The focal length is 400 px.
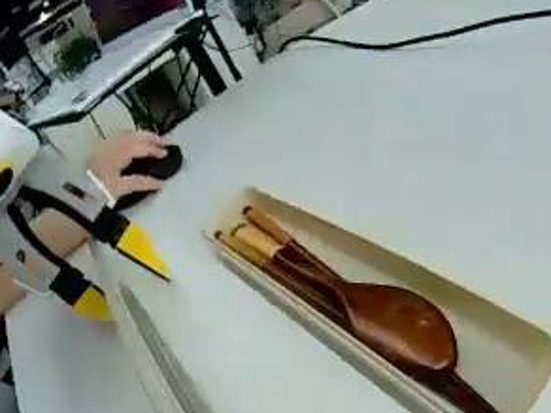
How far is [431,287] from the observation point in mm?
178

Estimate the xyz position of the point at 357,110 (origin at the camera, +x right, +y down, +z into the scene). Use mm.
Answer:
(81, -95, 379)

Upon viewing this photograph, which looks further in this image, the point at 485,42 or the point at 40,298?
the point at 485,42

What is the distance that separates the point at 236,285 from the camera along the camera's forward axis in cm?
25.6

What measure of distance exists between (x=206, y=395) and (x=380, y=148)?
226 mm

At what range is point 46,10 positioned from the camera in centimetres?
325.8

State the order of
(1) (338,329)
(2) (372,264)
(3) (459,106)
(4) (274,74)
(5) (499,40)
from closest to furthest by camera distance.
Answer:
(1) (338,329), (2) (372,264), (3) (459,106), (5) (499,40), (4) (274,74)

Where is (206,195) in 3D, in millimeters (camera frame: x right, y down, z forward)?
(-63, -11, 367)

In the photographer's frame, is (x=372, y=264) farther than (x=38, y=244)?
No

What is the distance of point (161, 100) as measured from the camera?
223.5 centimetres

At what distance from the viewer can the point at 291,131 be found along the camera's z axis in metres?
0.398

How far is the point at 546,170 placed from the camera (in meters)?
0.224

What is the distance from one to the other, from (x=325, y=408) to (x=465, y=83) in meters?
0.321

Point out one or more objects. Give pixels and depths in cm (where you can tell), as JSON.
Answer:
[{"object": "lid", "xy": [166, 364]}, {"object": "case", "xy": [504, 351], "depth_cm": 14.0}]

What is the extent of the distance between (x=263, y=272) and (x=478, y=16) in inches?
20.02

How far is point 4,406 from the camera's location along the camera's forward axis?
9.60 inches

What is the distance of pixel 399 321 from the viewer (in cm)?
17.3

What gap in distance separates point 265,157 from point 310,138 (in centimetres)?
4.7
